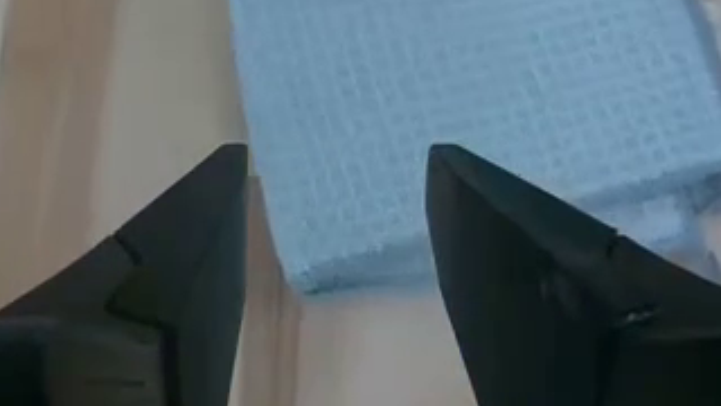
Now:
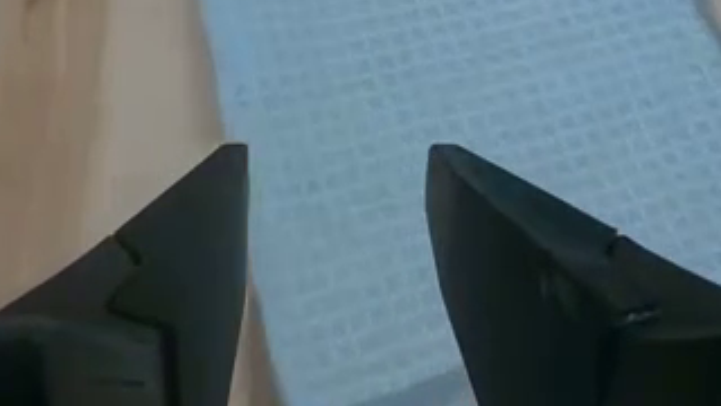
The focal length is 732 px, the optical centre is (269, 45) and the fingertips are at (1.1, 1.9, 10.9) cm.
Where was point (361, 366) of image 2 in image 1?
[344, 230]
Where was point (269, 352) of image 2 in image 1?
[267, 219]
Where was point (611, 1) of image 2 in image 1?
out of view
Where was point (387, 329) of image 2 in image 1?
[367, 203]
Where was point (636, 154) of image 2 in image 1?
[592, 67]
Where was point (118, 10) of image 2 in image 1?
out of view
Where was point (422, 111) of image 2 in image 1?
[407, 21]
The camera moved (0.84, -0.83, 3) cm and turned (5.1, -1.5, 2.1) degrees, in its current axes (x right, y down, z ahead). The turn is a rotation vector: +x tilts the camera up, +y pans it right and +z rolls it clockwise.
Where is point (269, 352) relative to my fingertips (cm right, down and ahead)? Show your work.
In image 1: (267, 219)
Lens distortion: small
With the camera's turn undone = (267, 219) rotated by (-5.1, 1.5, -2.1) degrees = (294, 289)
Parallax in y = 289 − 352 = -63 px
Pixels from centre = 289 − 45 = 244 px
Depth = (focal length × move down − pixels from centre × move ahead) / parallax = (732 × (-0.83) − 244 × 3) / (-63) = (-607.56 − 732) / (-63) = -1339.56 / (-63) = 21.3 cm
Right of the camera = (x − centre x) × depth / focal length = (269 − 269) × 21.3 / 732 = 0.0 cm
Down from the camera = (y − centre y) × depth / focal length = (352 − 45) × 21.3 / 732 = 8.9 cm
From the fingertips = (right, down, depth) − fingertips = (0.0, 8.9, 21.3) − (1.1, 1.9, 10.9) = (-1.1, 7.0, 10.4) cm
Would the fingertips close on that exact spot? no
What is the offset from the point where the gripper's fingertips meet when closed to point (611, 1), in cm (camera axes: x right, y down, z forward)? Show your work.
In image 1: out of view, so can't triangulate
Depth ≈ 27.0 cm
Right of the camera = (x − centre x) × depth / focal length = (611 − 269) × 27.0 / 732 = 12.6 cm
Down from the camera = (y − centre y) × depth / focal length = (1 − 45) × 27.0 / 732 = -1.6 cm
From the fingertips = (right, down, depth) − fingertips = (12.6, -1.6, 27.0) − (1.1, 1.9, 10.9) = (11.5, -3.5, 16.1) cm
Would the fingertips close on that exact spot? no
